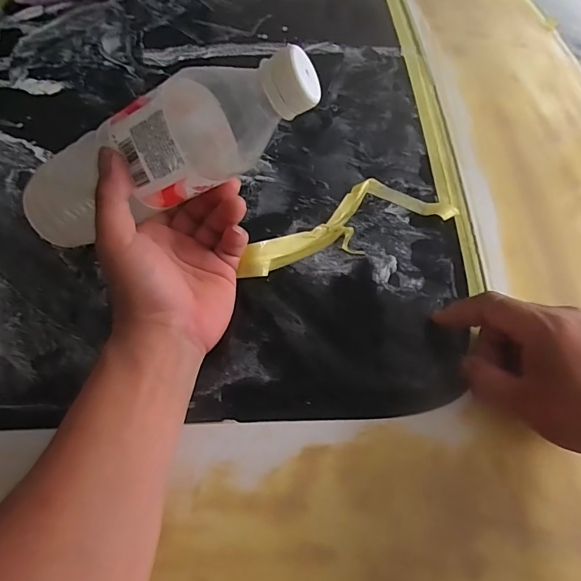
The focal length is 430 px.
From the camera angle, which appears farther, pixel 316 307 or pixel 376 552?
pixel 316 307

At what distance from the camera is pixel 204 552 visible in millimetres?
244

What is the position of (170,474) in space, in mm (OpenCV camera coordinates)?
(-72, 110, 255)

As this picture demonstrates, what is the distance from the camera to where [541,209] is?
0.381 m

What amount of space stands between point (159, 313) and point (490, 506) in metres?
0.228

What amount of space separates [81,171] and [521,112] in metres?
0.433

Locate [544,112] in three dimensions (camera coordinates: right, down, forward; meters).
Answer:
(0.273, -0.192, 0.460)

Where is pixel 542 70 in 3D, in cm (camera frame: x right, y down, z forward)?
(30.2, -26.3, 51.0)

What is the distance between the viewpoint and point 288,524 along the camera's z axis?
0.832 feet

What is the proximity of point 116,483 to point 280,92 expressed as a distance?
0.710 ft

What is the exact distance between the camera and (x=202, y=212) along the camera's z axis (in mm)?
307

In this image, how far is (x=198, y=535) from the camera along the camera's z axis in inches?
9.76

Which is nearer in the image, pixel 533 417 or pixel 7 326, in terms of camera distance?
pixel 533 417

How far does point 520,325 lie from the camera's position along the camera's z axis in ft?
0.832

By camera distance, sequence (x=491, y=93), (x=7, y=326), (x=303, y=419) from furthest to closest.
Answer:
1. (x=491, y=93)
2. (x=7, y=326)
3. (x=303, y=419)

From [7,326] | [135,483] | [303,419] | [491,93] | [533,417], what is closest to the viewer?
[135,483]

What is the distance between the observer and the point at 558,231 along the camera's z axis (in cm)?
37.2

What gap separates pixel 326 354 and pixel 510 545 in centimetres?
15.4

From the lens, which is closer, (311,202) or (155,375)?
(155,375)

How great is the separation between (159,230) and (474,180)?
0.922ft

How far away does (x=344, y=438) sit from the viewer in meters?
0.276

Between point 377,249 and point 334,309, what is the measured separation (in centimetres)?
6.7

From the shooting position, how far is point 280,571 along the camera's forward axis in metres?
0.243
